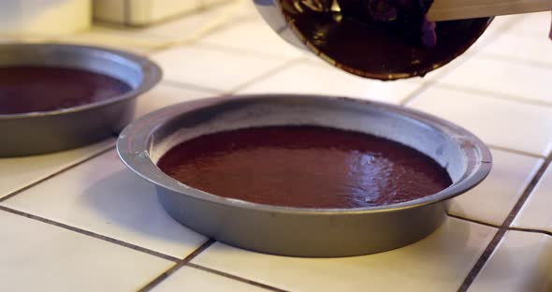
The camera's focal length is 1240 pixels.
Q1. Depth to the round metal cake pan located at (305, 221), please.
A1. Roughly 0.796 meters.

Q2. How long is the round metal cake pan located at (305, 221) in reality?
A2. Around 0.245 meters, longest side.

